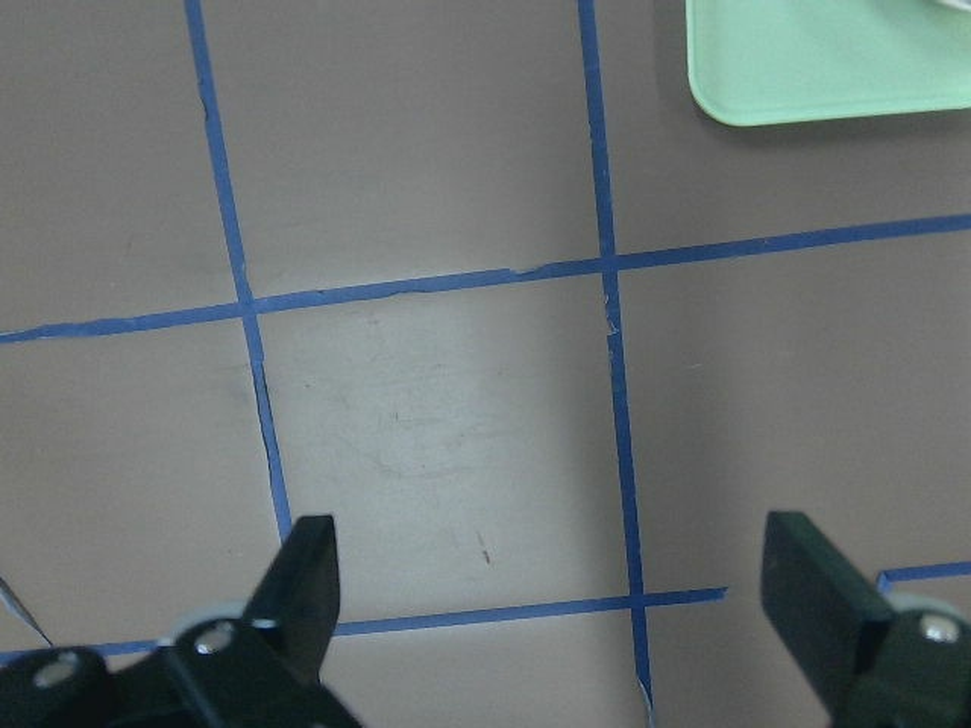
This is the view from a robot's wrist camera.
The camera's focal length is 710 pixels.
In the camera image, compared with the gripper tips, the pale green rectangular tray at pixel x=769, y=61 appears higher.
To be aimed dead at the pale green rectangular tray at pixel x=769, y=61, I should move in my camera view up.
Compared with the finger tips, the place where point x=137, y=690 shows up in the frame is lower.
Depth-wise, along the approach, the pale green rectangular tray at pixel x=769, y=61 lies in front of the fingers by 317 mm.
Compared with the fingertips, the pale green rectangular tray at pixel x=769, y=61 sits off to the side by 148 mm right.
